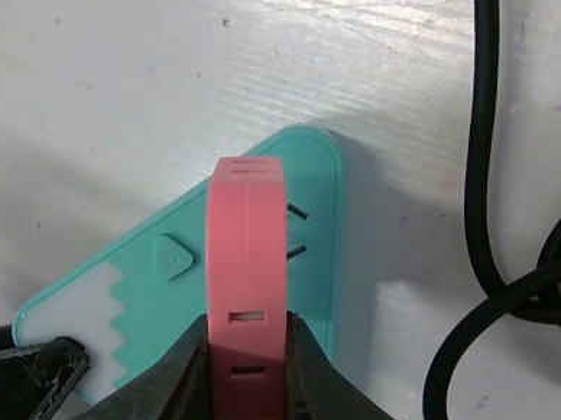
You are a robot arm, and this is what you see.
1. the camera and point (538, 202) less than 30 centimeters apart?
Yes.
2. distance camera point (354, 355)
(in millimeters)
219 millimeters.
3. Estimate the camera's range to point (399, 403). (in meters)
0.213 meters.
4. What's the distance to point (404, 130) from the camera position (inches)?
7.9 inches.
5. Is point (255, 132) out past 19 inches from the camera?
No.
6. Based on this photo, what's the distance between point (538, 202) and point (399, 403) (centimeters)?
9.0 centimeters.
